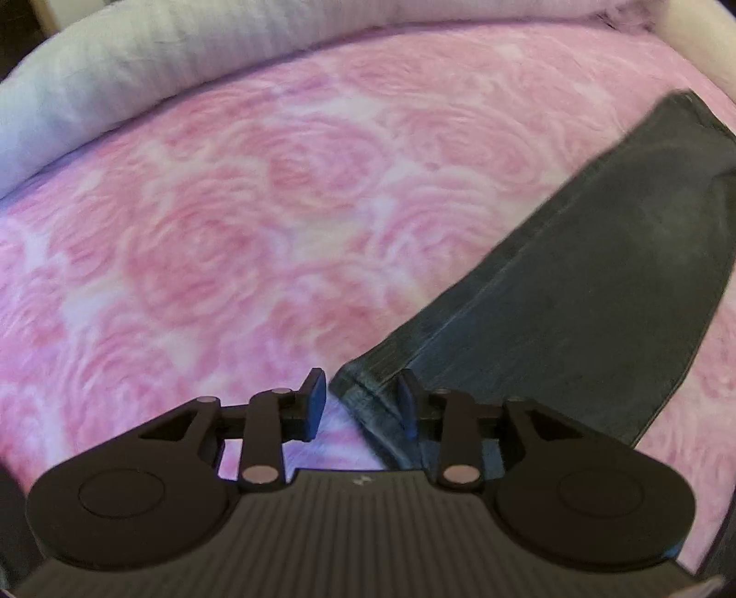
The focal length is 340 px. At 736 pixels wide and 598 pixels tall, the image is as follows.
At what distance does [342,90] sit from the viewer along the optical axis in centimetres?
31.8

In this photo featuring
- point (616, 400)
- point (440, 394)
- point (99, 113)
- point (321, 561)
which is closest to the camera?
point (321, 561)

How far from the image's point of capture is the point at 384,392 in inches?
7.59

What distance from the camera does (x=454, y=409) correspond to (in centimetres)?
9.4

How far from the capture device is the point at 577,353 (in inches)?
7.79

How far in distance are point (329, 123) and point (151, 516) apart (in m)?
0.330

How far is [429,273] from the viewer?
233 mm

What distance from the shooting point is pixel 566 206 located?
25.3 cm

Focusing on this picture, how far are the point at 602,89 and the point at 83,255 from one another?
731 millimetres

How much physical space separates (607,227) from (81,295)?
18.09 inches

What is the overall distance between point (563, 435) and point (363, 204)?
224 millimetres

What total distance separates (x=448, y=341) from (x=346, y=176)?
0.525ft

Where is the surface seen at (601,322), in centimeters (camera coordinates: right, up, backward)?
(17.1, -1.4, -20.8)

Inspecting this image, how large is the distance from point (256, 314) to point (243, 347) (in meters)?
0.024

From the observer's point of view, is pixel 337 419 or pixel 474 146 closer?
pixel 337 419

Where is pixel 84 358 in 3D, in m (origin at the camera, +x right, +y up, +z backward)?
(-0.223, -0.043, -0.202)

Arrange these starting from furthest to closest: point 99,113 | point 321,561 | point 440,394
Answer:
point 99,113 → point 440,394 → point 321,561

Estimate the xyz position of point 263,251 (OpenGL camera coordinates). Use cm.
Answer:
(-7.5, 3.8, -24.4)

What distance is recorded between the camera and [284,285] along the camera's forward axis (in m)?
0.233

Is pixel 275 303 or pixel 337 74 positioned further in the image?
pixel 337 74

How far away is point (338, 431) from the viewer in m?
0.185

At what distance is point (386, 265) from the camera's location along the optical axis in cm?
23.8

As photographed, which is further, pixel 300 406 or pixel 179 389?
pixel 179 389
